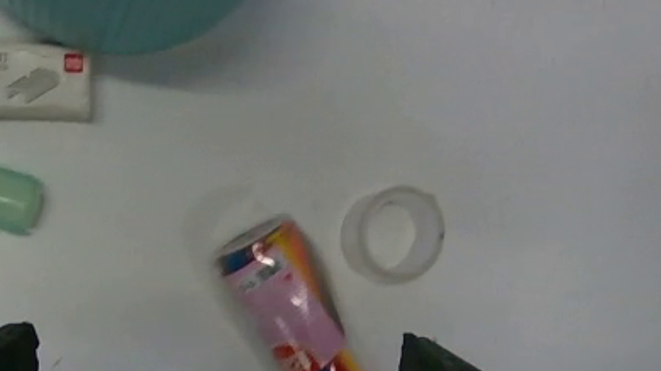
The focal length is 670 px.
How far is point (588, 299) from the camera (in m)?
0.400
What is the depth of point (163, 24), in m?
0.262
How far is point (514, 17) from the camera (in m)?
0.384
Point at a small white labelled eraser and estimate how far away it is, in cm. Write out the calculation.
Location: (19, 80)
Endpoints: (26, 120), (27, 45)
Apparent size = √((27 - 26)² + (120 - 45)²) = 75 px
Real size ≈ 3.2 cm
Distance = focal length × real size / apparent size = 670 × 3.2 / 75 = 28.6 cm
